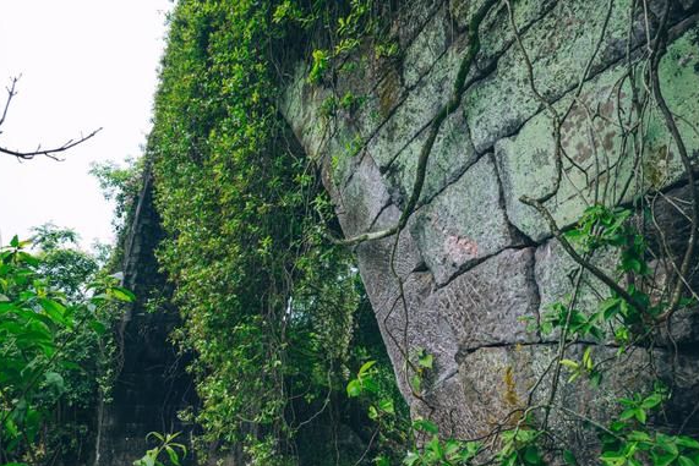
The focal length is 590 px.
Is the large stone block near (x=418, y=107) located more distant from the camera compared to pixel (x=511, y=306)? Yes or no?
Answer:
Yes.
Is pixel (x=572, y=192) located more distant from the camera compared to pixel (x=468, y=340)? Yes or no?
Answer:
No.
the depth at pixel (x=475, y=411)? Use cm. No need to be exact. Tell me briefly.
Answer:
Roughly 292 centimetres from the viewpoint.
Compute the norm of the vector from the large stone block near (x=418, y=107) to pixel (x=468, y=340). Use cm. No need to be exact. Tell me briefly.
Answer:
Straight line: 134 centimetres.
